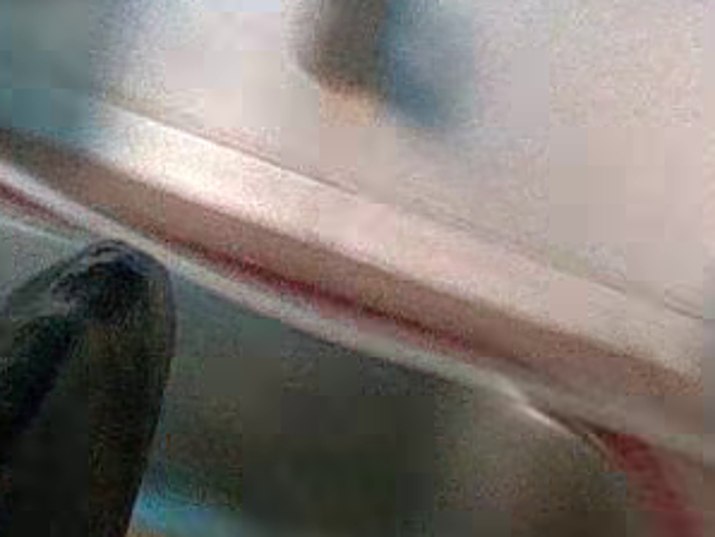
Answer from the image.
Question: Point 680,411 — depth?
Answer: 49.4 cm

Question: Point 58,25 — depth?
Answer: 52.4 cm

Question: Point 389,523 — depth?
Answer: 49.9 cm

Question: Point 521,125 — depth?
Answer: 53.1 cm

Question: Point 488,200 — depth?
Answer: 54.4 cm

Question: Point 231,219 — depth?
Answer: 54.5 cm

